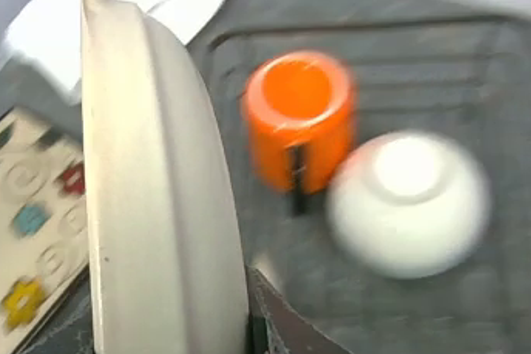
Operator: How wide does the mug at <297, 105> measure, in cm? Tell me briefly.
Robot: Best guess: 8.1 centimetres.
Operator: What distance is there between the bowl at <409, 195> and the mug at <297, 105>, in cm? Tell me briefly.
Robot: approx 10.6 centimetres
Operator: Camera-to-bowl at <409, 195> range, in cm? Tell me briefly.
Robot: 42.4 centimetres or so.
